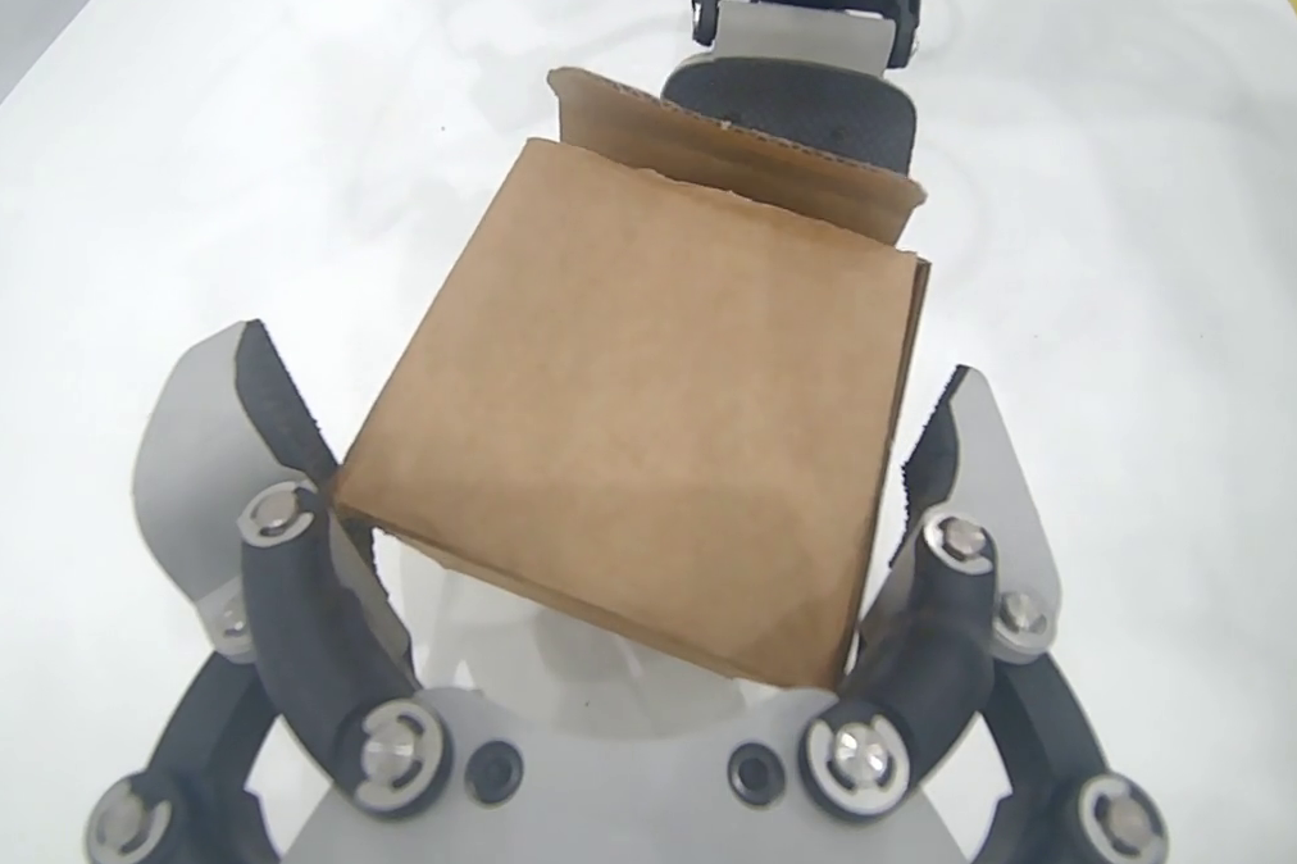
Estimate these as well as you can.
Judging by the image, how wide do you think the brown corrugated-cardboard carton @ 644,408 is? 3.2 in
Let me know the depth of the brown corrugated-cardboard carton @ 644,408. 3.9 in
